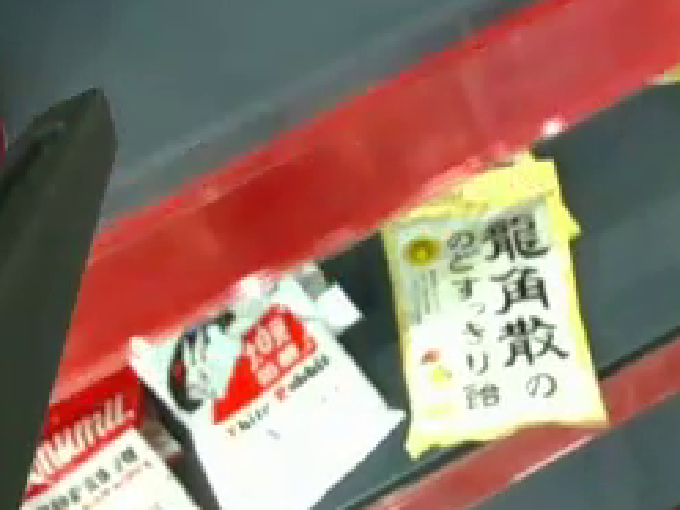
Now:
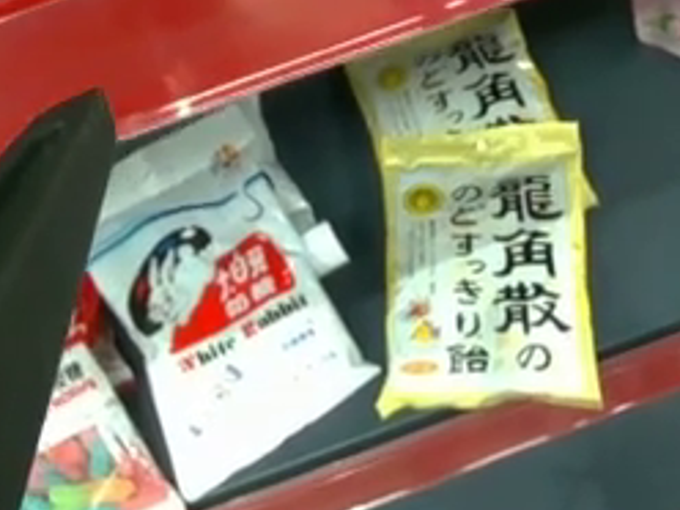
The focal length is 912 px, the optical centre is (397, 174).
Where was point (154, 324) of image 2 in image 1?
[195, 402]
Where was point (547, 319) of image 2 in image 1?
[547, 349]
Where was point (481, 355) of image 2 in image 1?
[493, 390]
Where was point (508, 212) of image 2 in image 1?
[500, 253]
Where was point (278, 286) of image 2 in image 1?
[301, 351]
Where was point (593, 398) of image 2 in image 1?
[598, 417]
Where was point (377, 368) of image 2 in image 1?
[401, 413]
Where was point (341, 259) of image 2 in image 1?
[354, 316]
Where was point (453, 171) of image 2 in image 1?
[446, 221]
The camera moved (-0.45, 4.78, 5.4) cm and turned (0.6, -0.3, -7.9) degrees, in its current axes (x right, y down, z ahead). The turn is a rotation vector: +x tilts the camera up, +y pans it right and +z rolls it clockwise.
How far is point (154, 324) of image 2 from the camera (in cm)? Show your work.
In image 1: (195, 402)
Lens distortion: small
Corrected for the turn = (195, 402) rotated by (-0.6, 0.3, 7.9) degrees = (169, 382)
Disparity in y = 382 - 324 = 58 px
Pixels from centre = 382 - 174 = 208 px
Depth = (focal length * move down - pixels from centre * move ahead) / disparity = (912 * 4.78 - 208 * 5.4) / 58 = (4359.36 - 1123.2) / 58 = 3236.16 / 58 = 55.8 cm
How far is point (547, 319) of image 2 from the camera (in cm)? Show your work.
In image 1: (547, 349)
Lens distortion: small
Corrected for the turn = (547, 349) rotated by (-0.6, 0.3, 7.9) degrees = (526, 378)
Disparity in y = 378 - 319 = 59 px
Pixels from centre = 378 - 174 = 204 px
Depth = (focal length * move down - pixels from centre * move ahead) / disparity = (912 * 4.78 - 204 * 5.4) / 59 = (4359.36 - 1101.6) / 59 = 3257.76 / 59 = 55.2 cm
